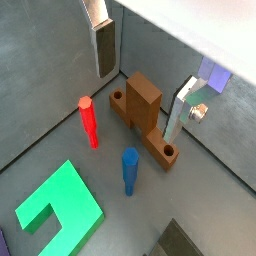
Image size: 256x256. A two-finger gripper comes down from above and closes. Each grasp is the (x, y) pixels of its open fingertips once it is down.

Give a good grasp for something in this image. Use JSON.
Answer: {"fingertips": [[76, 122], [100, 113]]}

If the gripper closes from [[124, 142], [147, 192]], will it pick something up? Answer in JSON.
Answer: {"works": true}

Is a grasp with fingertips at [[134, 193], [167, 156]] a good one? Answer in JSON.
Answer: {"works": false, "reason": "slips"}

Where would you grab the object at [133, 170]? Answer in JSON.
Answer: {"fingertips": [[115, 168], [144, 170]]}

